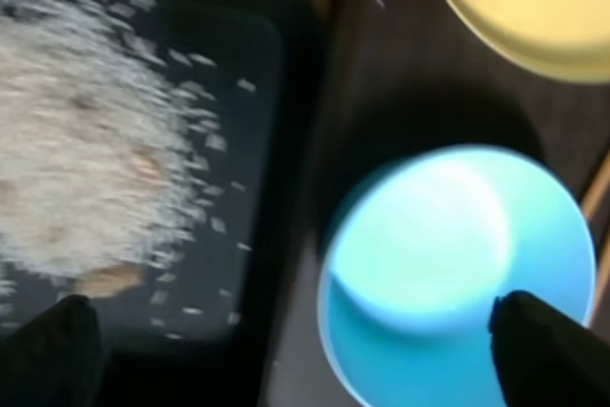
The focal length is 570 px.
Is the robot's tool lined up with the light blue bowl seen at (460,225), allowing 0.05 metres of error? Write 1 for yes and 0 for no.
0
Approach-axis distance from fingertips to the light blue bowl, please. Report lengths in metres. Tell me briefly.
Still 0.154 metres.
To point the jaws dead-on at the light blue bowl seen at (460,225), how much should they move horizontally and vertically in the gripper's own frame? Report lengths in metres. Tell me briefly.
It's 0.082 metres right and 0.093 metres down.
